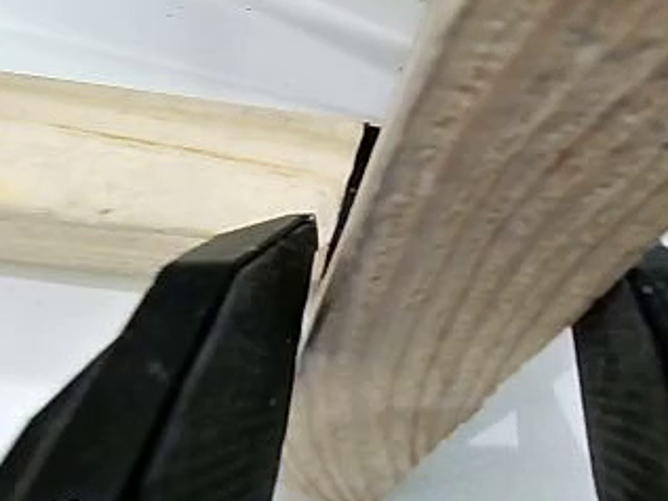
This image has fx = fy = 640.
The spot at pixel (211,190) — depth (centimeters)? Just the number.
13.5
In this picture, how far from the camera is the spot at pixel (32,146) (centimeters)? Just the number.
14.0
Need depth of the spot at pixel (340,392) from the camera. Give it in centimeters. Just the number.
9.5
